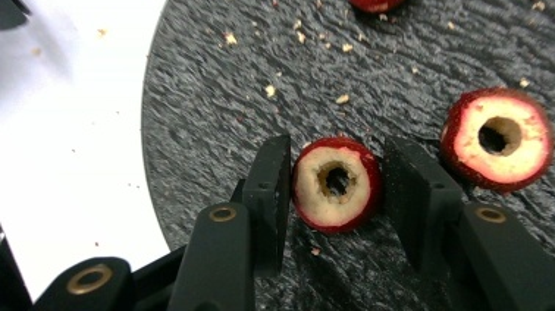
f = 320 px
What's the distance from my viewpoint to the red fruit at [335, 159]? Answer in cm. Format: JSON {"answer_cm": 8.7}
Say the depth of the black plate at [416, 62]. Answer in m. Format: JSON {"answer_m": 0.117}
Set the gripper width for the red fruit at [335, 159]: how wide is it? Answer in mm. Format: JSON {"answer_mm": 24}
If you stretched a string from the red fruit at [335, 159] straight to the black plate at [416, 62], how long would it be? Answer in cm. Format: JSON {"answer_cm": 5.5}
